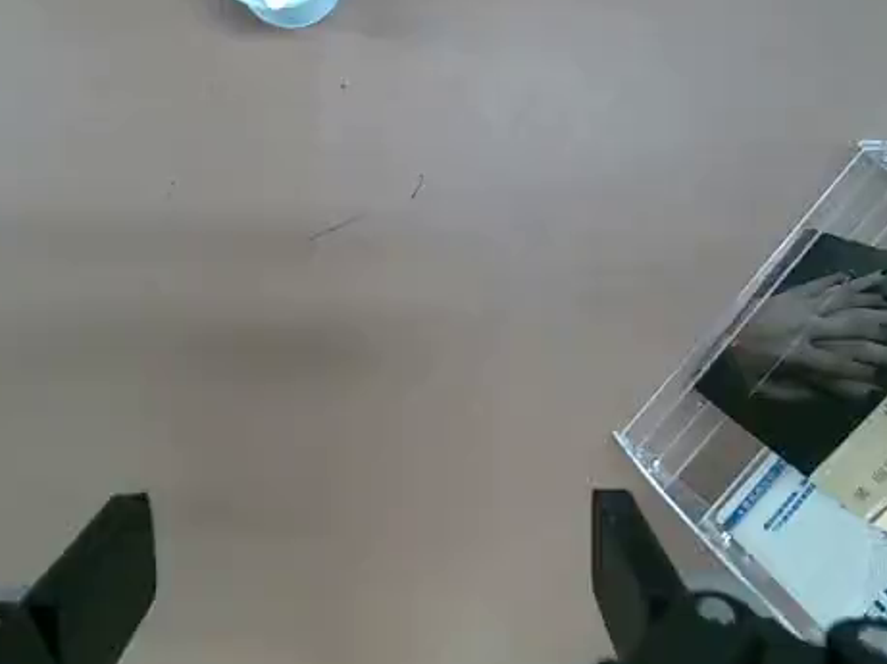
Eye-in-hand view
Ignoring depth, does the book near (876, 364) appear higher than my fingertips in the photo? Yes.
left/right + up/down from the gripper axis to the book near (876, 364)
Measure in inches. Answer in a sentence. The in-plane displacement from the gripper axis to the book near (876, 364) amounts to 11.9 inches right and 2.6 inches down.
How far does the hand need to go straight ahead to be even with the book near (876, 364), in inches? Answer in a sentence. Along the gripper's pointing direction, the book near (876, 364) lies ahead of the fingertips by 12.5 inches.
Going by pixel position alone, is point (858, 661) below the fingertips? Yes.
